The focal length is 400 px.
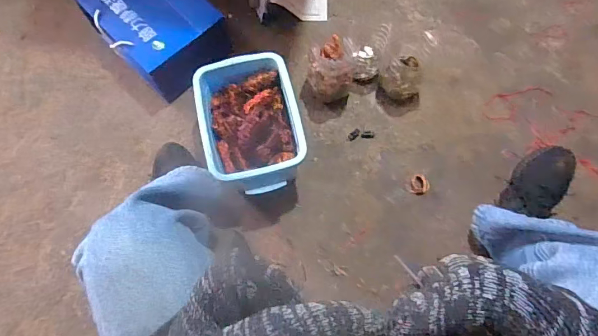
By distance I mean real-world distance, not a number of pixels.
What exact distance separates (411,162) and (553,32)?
1.670 feet

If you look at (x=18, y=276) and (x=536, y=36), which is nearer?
(x=18, y=276)

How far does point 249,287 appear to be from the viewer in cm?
16.9

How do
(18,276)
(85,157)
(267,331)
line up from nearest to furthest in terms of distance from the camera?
(267,331)
(18,276)
(85,157)

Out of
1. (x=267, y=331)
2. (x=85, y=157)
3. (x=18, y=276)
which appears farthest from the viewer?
(x=85, y=157)

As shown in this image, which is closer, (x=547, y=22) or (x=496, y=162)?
(x=496, y=162)

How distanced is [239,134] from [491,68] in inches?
25.76

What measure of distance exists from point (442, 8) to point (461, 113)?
0.324 meters

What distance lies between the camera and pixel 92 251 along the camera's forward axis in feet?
1.369

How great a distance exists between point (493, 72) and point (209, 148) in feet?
2.367

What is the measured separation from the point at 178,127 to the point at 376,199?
49.8 cm

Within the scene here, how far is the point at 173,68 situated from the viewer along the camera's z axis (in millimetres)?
960

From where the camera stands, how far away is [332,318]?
159 mm

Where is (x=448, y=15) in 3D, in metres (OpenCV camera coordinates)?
(0.403, -0.411, 1.090)

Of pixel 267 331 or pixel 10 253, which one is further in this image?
pixel 10 253

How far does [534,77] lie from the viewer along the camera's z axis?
0.996m

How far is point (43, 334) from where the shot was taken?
0.829m

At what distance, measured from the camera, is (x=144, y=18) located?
36.02 inches

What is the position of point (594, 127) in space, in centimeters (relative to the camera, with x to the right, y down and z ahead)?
(68.6, -9.3, 94.0)

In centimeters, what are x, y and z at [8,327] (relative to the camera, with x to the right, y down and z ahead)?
(-59.8, 32.8, 83.4)

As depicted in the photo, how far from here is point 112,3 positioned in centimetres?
93.2

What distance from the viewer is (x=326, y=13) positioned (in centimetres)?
105.3

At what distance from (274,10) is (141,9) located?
1.043ft
